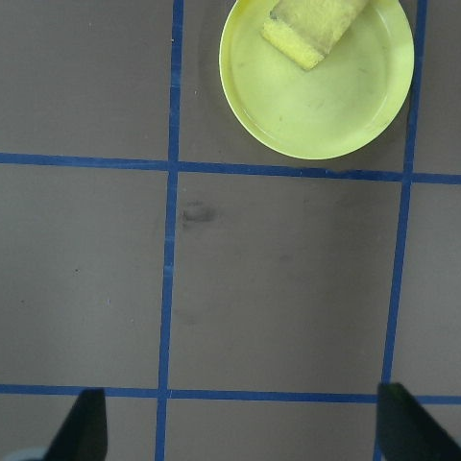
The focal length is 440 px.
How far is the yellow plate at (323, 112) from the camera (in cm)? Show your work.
Physical span ≈ 18.1 cm
Edge pixels: (221, 79), (410, 79)
Span in pixels = 410 - 221 = 189 px
Depth = focal length × physical span / span in pixels = 440 × 18.1 / 189 = 42.1 cm
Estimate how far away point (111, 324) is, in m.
0.457
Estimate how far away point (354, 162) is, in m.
0.446
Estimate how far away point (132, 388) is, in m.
0.466
